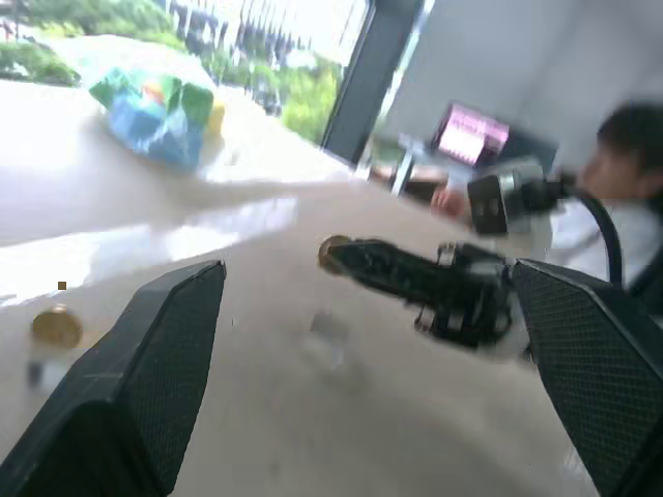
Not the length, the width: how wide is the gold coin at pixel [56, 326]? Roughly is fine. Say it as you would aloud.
Two centimetres
